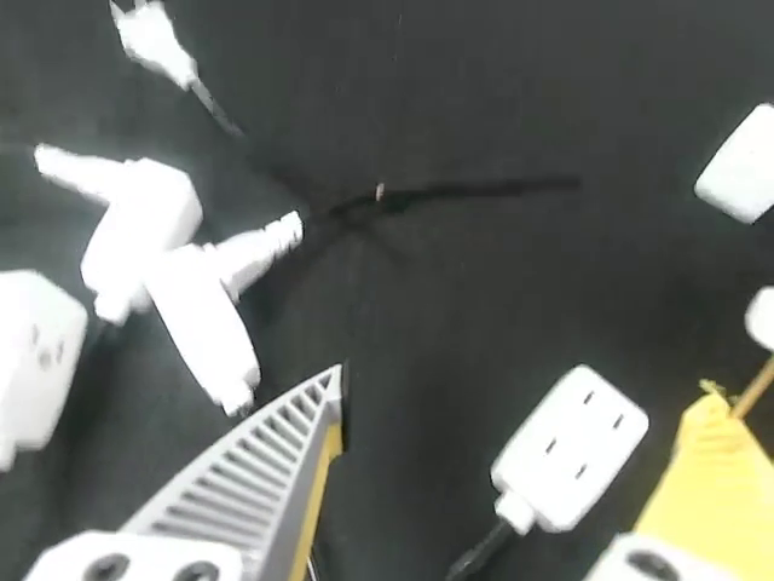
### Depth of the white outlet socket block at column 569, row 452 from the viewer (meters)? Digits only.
0.176

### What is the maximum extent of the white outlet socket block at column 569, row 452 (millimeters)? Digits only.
61

